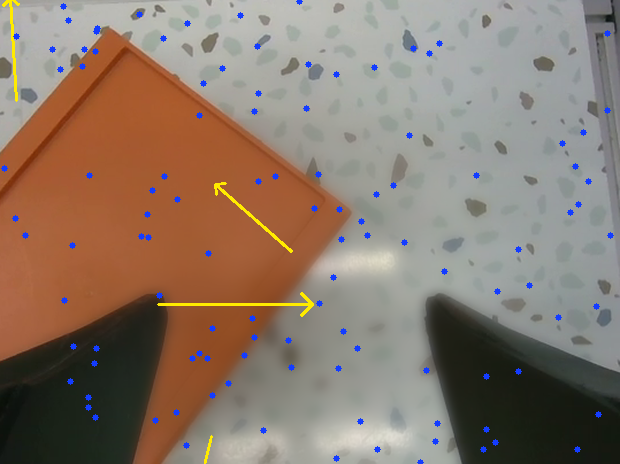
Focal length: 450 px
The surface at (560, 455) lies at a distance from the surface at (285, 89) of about 36.6 centimeters.
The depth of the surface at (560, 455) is 7.4 centimeters.
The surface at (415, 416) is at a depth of 37.0 centimeters.
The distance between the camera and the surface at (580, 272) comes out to 39.4 centimeters.
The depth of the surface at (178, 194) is 23.3 centimeters.
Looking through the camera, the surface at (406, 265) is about 38.5 centimeters away.
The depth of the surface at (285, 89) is 39.7 centimeters.
